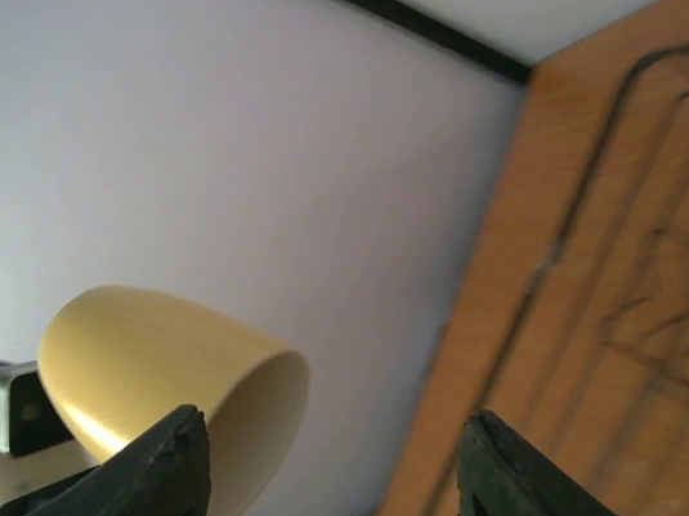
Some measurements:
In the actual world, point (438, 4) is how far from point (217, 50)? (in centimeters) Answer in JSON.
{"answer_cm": 31.3}
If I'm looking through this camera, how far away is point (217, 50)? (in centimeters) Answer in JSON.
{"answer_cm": 67.1}
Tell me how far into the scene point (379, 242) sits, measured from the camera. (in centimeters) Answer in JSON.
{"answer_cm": 74.6}
